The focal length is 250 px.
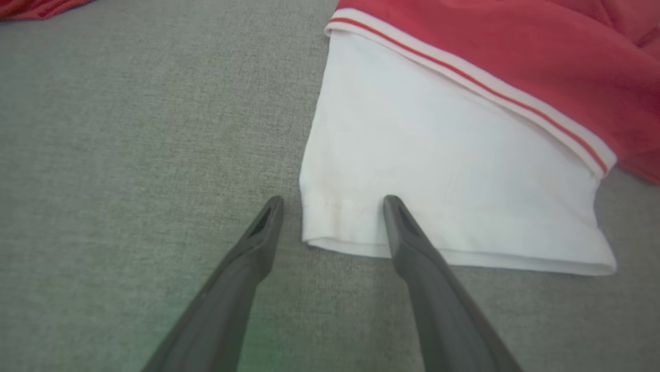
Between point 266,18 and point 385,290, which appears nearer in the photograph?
point 385,290

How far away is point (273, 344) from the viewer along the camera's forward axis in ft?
0.28

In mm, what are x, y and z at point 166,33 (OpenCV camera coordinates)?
(-96, -96, 141)

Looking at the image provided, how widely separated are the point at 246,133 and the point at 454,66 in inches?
4.46

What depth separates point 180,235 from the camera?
0.10 m

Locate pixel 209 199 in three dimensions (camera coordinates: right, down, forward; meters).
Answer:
(-0.049, 0.001, 0.101)

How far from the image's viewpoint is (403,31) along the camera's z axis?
0.14 metres

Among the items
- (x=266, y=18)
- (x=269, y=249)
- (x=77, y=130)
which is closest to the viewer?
(x=269, y=249)

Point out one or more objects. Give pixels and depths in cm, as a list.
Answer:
- white cloth [438,170]: 11.5 cm

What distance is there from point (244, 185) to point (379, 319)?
7.5 cm

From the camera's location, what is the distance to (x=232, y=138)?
11.4 centimetres

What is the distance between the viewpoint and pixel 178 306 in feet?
0.28

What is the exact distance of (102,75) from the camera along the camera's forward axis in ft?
0.40

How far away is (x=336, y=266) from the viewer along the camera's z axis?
0.10m

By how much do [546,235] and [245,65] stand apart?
6.50 inches

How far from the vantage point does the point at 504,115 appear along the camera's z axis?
0.12 meters

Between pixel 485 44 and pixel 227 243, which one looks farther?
pixel 485 44

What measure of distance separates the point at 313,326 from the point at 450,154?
0.312 feet
